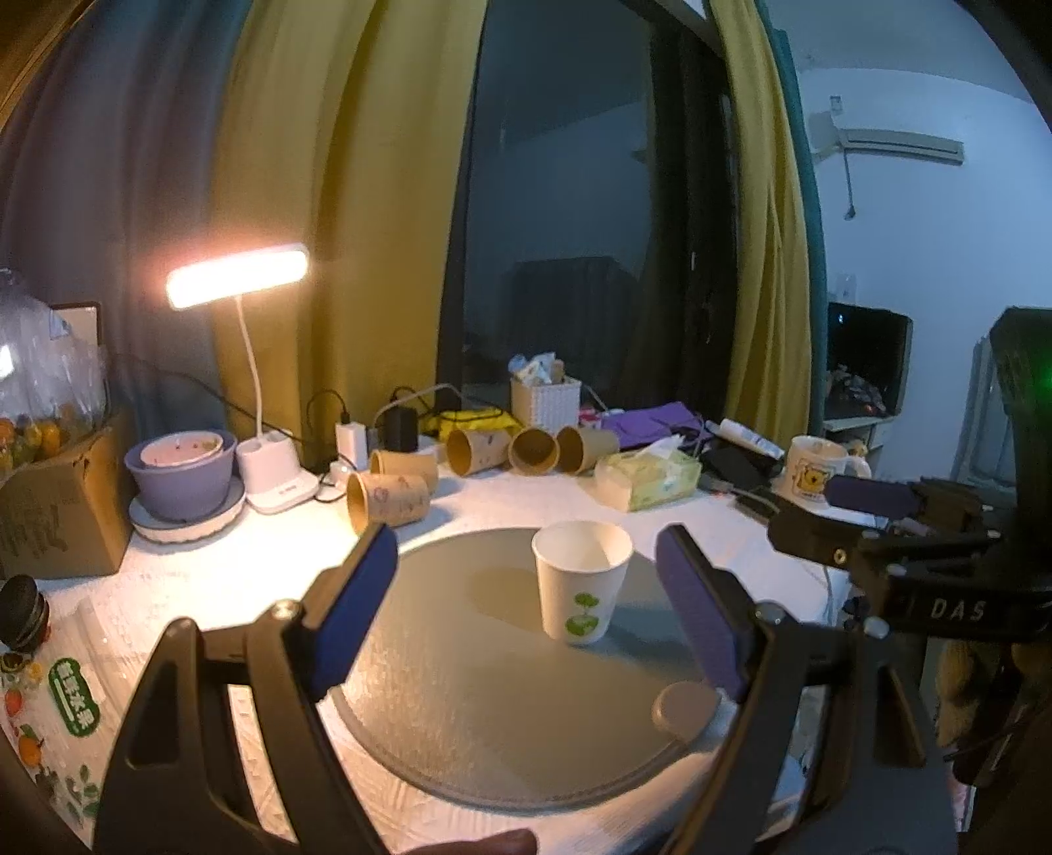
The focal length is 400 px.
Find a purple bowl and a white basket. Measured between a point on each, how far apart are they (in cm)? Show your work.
Purple bowl: at (198, 497), depth: about 35.1 cm
White basket: at (553, 408), depth: about 67.5 cm
Gap in the image plane: about 44.2 cm
Depth gap = 67.5 - 35.1 = 32.4 cm
Straight-line distance = sqrt(gap in the image plane^2 + depth gap^2) = sqrt(44.2^2 + 32.4^2) = 54.8 cm
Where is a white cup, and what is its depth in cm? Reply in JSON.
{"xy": [582, 559], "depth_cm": 31.3}
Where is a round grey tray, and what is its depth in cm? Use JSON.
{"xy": [480, 711], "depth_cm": 21.6}
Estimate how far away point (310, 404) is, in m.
0.525
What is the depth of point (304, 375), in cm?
51.0
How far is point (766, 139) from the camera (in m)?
0.848
